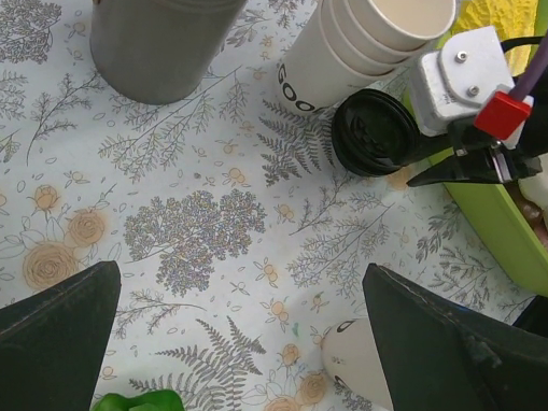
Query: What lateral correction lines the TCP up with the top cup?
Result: 11.4 cm to the right
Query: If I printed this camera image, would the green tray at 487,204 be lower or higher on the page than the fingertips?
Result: higher
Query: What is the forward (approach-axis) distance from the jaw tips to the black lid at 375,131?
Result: 27.1 cm
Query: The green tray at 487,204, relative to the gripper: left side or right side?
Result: right
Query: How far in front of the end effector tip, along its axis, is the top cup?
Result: 24.1 cm
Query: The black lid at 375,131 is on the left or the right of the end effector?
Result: right
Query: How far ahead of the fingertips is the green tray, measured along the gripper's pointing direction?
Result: 22.2 cm
